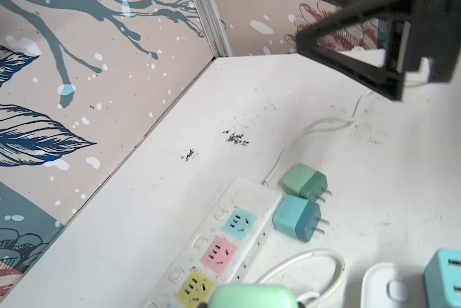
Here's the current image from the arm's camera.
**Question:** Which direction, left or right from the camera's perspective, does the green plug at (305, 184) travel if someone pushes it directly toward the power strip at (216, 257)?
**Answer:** left

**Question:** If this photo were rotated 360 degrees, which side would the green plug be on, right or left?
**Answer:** right

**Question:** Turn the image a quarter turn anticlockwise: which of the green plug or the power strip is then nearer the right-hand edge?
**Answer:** the power strip

